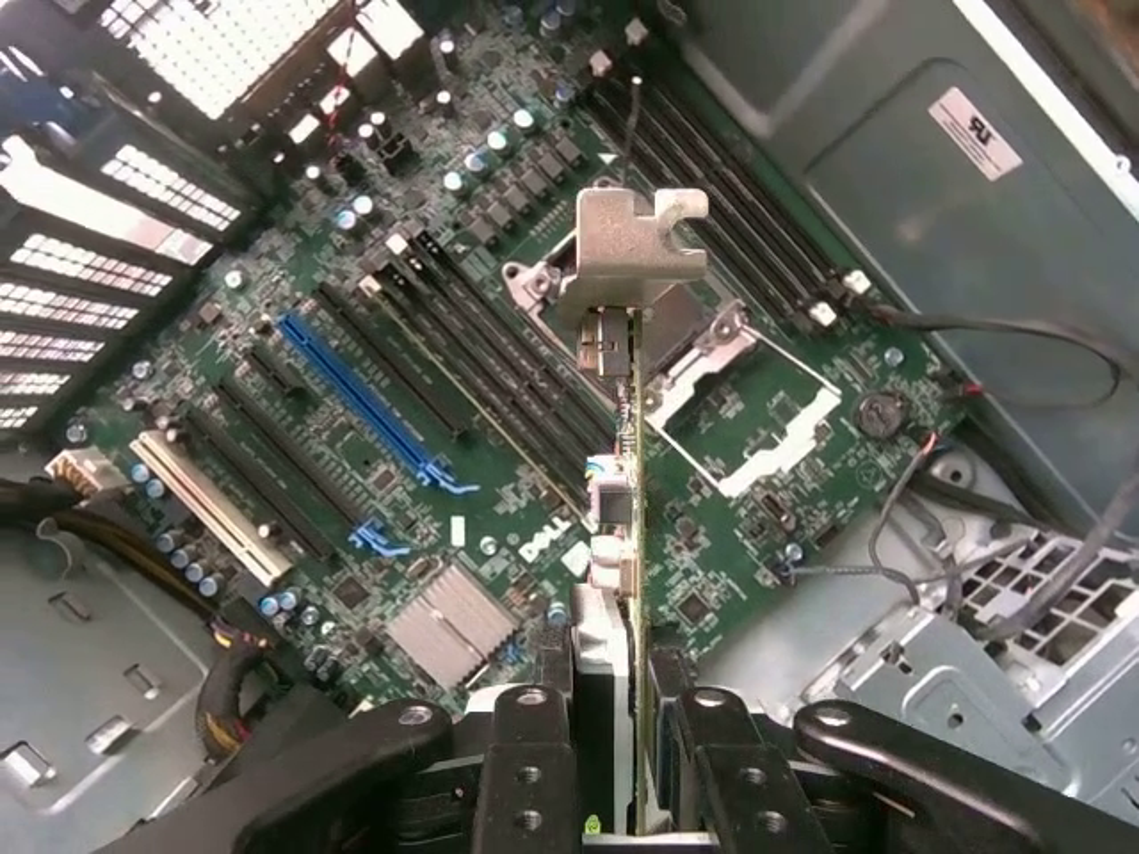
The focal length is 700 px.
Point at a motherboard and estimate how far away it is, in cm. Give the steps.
Location: (358, 436)
Opposite edges: (296, 177), (738, 628)
Apparent size = √((738 - 296)² + (628 - 177)²) = 631 px
Actual size ≈ 28.8 cm
Depth = focal length · actual size / apparent size = 700 · 28.8 / 631 = 31.9 cm
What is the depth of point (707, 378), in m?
0.311
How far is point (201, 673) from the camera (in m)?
0.292
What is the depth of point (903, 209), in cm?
26.7
